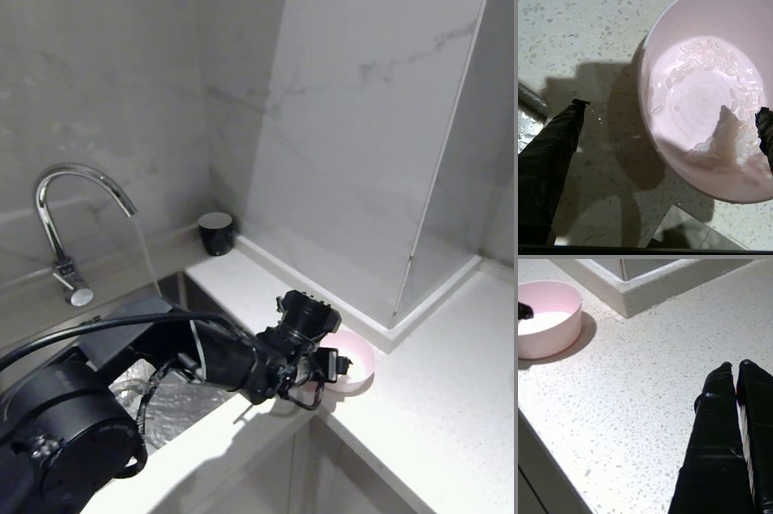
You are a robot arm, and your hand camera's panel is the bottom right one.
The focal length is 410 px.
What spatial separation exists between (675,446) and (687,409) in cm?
4.8

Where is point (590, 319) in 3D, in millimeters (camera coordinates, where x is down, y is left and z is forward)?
(-88, 69, 553)

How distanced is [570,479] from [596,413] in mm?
78

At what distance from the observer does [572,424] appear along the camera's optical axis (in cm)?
41.8

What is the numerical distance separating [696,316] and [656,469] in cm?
24.0

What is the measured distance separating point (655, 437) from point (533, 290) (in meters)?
0.270

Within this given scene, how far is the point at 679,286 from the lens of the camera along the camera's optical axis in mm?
568

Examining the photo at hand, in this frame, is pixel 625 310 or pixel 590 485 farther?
pixel 625 310

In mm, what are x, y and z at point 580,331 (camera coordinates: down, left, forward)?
(-67, 78, 518)

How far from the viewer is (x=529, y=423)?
1.447 feet

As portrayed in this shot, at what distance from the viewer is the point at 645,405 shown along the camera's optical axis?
1.383ft

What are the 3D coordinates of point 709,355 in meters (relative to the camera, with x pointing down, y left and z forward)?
(-0.036, -0.075, 0.467)

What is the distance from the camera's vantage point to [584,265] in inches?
22.92

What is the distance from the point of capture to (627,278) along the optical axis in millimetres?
531

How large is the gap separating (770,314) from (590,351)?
9.13 inches

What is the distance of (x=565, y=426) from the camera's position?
0.418m

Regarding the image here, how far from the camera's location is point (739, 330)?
495mm

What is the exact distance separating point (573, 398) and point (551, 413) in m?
0.027

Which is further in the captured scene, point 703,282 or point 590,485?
point 703,282

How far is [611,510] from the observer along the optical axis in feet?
1.120
